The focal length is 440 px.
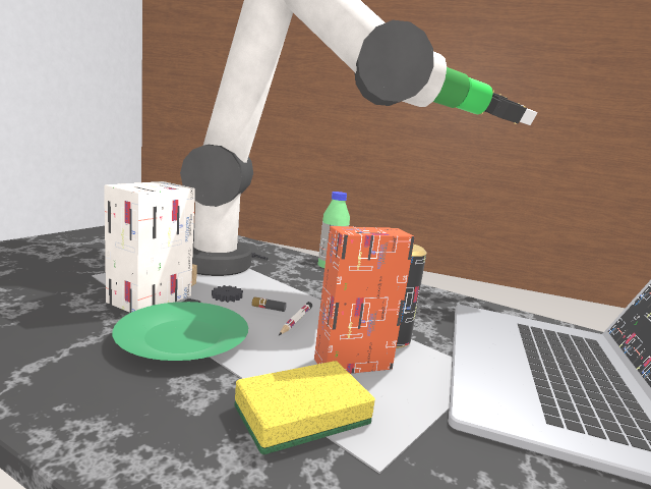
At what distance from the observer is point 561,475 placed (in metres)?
0.387

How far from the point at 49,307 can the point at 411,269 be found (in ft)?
1.582

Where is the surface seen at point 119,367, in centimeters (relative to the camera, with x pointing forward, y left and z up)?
(47.0, 22.1, -13.2)

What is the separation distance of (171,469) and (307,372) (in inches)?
5.98

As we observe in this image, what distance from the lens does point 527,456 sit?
1.329ft

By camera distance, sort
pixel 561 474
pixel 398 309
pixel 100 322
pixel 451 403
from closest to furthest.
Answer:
pixel 561 474 < pixel 451 403 < pixel 398 309 < pixel 100 322

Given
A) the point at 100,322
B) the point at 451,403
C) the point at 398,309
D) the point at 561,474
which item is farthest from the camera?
the point at 100,322

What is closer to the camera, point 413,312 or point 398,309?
point 398,309

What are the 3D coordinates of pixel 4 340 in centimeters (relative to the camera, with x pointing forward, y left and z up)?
(49.4, 36.3, -10.9)

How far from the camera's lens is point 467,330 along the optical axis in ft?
2.090

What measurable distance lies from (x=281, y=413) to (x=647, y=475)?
0.327m

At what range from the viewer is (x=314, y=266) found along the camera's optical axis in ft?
2.918

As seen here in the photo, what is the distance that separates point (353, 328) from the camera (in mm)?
489

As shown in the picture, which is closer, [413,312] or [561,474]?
[561,474]

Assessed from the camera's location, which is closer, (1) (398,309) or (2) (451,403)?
(2) (451,403)

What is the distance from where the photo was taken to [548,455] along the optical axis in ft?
1.337

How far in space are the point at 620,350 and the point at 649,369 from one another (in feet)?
0.256

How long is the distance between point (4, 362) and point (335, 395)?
0.347m

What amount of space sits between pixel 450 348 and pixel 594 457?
0.222m

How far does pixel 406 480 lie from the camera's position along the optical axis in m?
0.361

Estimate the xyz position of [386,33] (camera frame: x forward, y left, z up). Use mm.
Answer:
(578, -80, 279)

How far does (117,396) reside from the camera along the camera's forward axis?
422mm

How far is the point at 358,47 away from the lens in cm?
61.9
